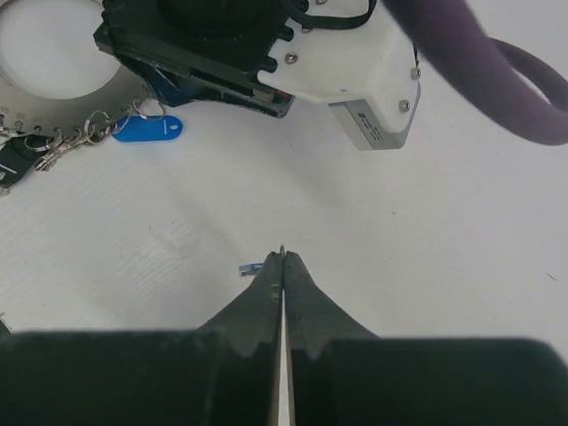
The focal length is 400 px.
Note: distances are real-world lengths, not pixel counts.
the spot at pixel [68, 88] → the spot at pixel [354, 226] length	23 cm
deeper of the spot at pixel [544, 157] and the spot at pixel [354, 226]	the spot at pixel [544, 157]
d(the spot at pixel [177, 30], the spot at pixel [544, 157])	35 cm
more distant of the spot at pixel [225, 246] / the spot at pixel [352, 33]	the spot at pixel [225, 246]
